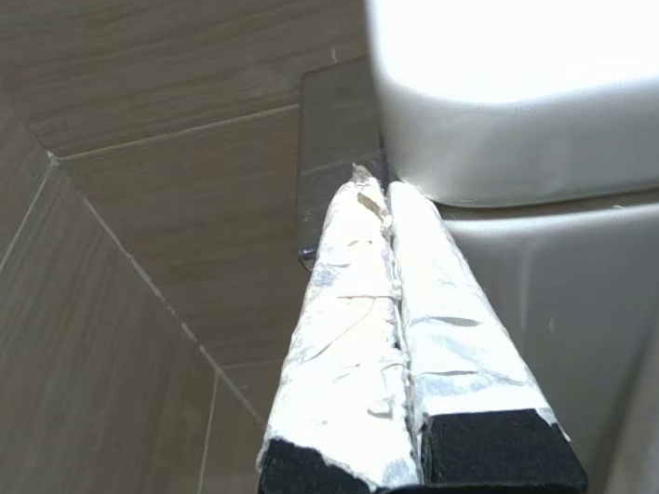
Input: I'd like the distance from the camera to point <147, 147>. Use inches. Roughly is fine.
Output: 21 in
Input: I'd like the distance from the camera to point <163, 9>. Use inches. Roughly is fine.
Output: 18 in
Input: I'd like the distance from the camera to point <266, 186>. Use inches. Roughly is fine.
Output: 23 in
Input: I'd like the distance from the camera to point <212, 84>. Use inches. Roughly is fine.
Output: 20 in
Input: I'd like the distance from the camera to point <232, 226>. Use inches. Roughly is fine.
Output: 24 in
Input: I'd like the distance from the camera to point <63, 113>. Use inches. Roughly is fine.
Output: 20 in
